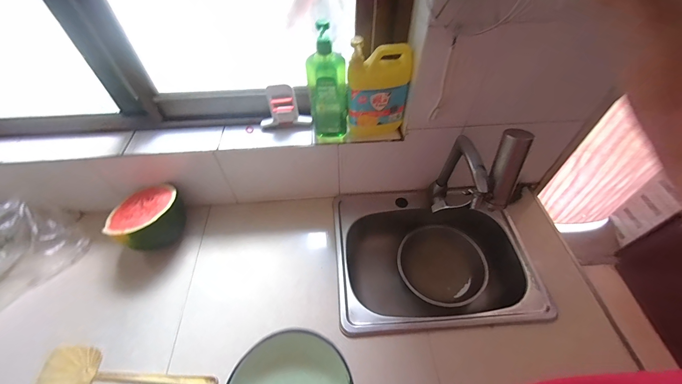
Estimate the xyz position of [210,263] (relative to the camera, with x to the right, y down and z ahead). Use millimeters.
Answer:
(-348, 191, 777)

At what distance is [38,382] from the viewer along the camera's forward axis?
2.029 ft

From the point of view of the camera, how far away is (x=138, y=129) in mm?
803

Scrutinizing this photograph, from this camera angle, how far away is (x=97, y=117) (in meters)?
0.820

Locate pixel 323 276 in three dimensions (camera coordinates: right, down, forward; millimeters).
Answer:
(-44, 216, 743)

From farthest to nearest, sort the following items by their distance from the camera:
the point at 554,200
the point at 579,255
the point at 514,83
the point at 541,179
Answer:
the point at 579,255, the point at 554,200, the point at 541,179, the point at 514,83

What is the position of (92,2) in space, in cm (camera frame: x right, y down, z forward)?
(-50.9, -38.9, 59.7)

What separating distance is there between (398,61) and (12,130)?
1.055 m

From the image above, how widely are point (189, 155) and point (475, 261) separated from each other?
0.868 meters

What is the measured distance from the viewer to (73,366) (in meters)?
0.632

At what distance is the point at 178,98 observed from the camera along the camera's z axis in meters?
0.783

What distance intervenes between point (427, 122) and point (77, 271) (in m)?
1.036

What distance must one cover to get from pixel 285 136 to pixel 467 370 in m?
0.718

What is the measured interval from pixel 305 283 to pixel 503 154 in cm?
53.8

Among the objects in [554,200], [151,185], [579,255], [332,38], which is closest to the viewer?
[151,185]

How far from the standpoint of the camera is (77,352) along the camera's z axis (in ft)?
2.137

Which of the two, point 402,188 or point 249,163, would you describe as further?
point 402,188

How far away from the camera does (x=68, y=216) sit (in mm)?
879

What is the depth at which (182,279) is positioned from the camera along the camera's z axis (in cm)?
76.0

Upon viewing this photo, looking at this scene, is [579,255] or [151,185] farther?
[579,255]

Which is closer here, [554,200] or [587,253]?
[554,200]

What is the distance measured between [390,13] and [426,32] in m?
0.202

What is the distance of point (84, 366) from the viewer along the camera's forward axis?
2.078 ft
